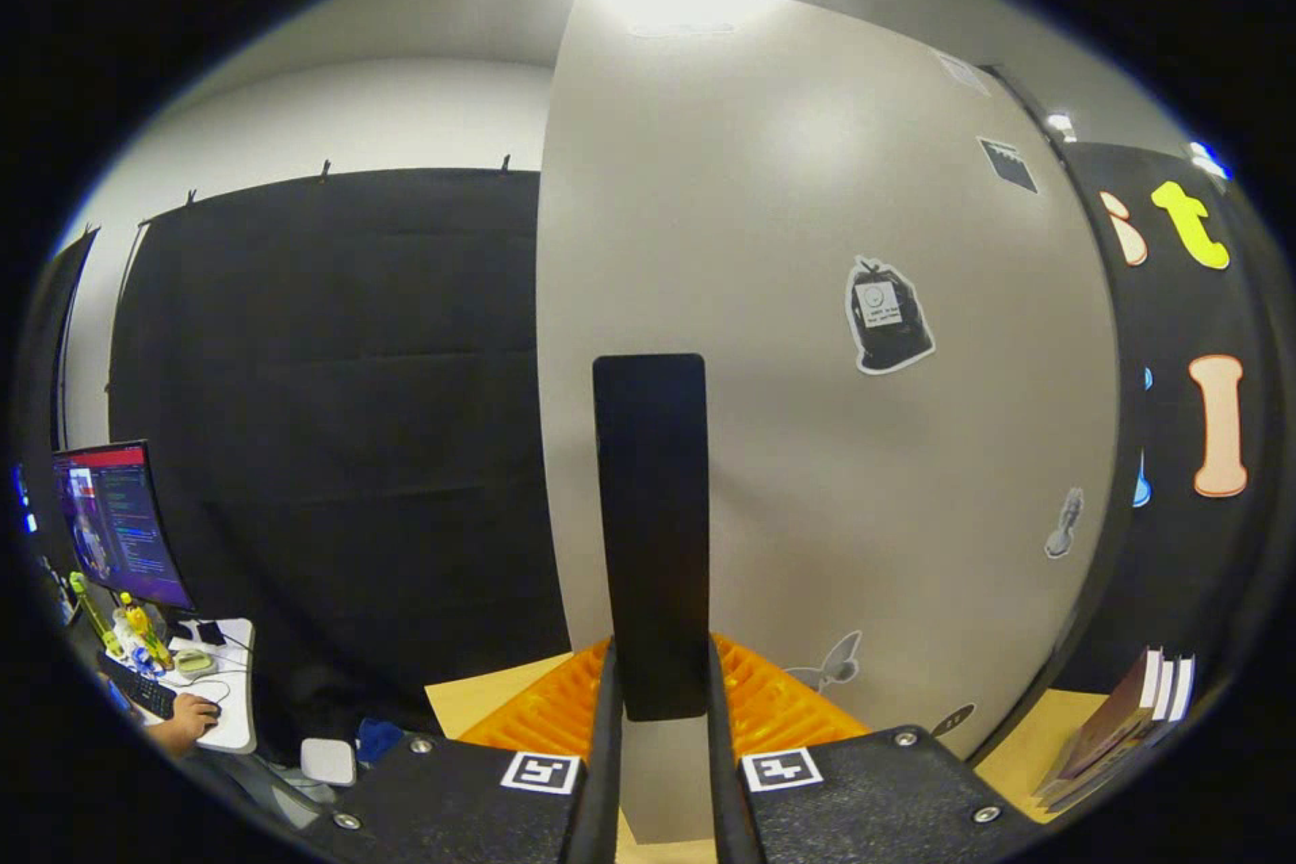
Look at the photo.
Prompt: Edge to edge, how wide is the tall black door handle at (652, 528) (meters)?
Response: approx. 0.029 m

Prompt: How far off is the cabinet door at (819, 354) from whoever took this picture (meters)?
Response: approx. 0.158 m

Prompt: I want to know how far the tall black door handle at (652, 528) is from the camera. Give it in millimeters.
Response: approx. 117 mm

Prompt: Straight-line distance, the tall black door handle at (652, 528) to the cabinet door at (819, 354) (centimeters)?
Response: approx. 9.9 cm

